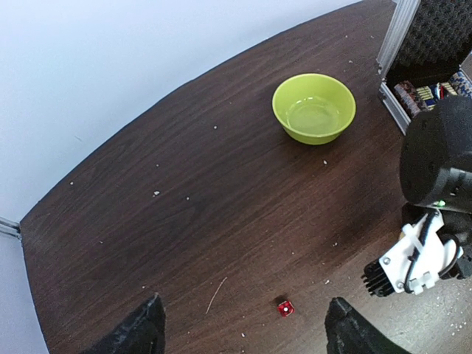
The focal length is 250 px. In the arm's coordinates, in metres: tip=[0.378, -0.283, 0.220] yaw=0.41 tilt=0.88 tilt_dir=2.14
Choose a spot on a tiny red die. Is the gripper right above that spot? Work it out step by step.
Tiny red die: pixel (285, 307)
Where the gripper would land: (276, 300)
Error right in the picture ~ 0.011 m
Error up in the picture ~ -0.009 m
Picture right, in the arm's axes = (cos(yaw), sin(yaw)) = (cos(0.41), sin(0.41)) = (0.917, 0.399)
Picture up, in the arm's axes = (-sin(yaw), cos(yaw)) = (-0.399, 0.917)
Move = error right * picture right + error up * picture up = 0.011 * (0.917, 0.399) + (-0.009) * (-0.399, 0.917) = (0.014, -0.004) m
New position = tip + move = (0.378, -0.283) + (0.014, -0.004) = (0.392, -0.287) m
Length of the move = sqrt(0.014**2 + (-0.004)**2) = 0.015 m
Lined up (within 0.02 m)? 0.015 < 0.02, so yes
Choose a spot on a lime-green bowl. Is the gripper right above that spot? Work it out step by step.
Lime-green bowl: pixel (313, 106)
Where the gripper would land: (276, 300)
Error right in the picture ~ 0.073 m
Error up in the picture ~ 0.267 m
Picture right, in the arm's axes = (cos(yaw), sin(yaw)) = (cos(0.41), sin(0.41)) = (0.917, 0.399)
Picture up, in the arm's axes = (-sin(yaw), cos(yaw)) = (-0.399, 0.917)
Move = error right * picture right + error up * picture up = 0.073 * (0.917, 0.399) + 0.267 * (-0.399, 0.917) = (-0.040, 0.274) m
New position = tip + move = (0.378, -0.283) + (-0.040, 0.274) = (0.338, -0.009) m
Length of the move = sqrt((-0.040)**2 + 0.274**2) = 0.277 m
Lined up (within 0.02 m)? 0.277 >= 0.02, so no
